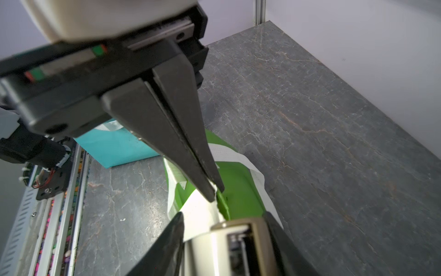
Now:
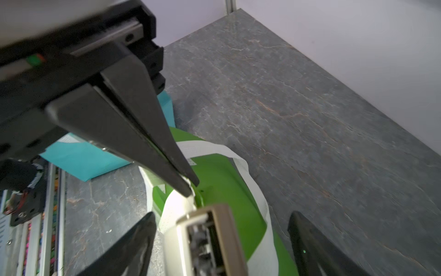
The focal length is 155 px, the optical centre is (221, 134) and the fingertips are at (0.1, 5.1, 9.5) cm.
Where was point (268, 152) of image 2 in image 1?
[287, 166]
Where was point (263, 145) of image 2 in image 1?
[283, 158]
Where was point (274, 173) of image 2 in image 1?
[292, 188]
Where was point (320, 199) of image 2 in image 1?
[341, 223]
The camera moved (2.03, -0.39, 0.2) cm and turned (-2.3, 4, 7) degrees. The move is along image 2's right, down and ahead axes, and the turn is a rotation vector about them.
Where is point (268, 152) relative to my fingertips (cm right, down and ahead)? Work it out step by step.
Match in image 1: (287, 166)
Lens distortion: small
Corrected for the turn = (287, 166) rotated by (2.3, -4, -7) degrees = (277, 151)
Shift in x = 277 - 268 = 9 px, too small to triangulate
Depth ≈ 33.1 cm
Right of the camera ≈ 10.1 cm
Down from the camera ≈ 3.7 cm
From the fingertips = (right, down, depth) - fingertips = (10.1, 3.7, 33.1) - (0.1, 5.1, 9.5) = (10.0, -1.4, 23.6) cm
Would the fingertips close on that exact spot? no
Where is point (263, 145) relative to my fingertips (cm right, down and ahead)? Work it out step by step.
Match in image 1: (283, 158)
Lens distortion: small, but non-square pixels can throw off triangulation
Depth ≈ 34.1 cm
Right of the camera = (x - centre x) * depth / focal length = (263 - 221) * 34.1 / 155 = 9.2 cm
Down from the camera = (y - centre y) * depth / focal length = (145 - 134) * 34.1 / 155 = 2.4 cm
From the fingertips = (right, down, depth) - fingertips = (9.2, 2.4, 34.1) - (0.1, 5.1, 9.5) = (9.1, -2.7, 24.6) cm
Would the fingertips close on that exact spot? no
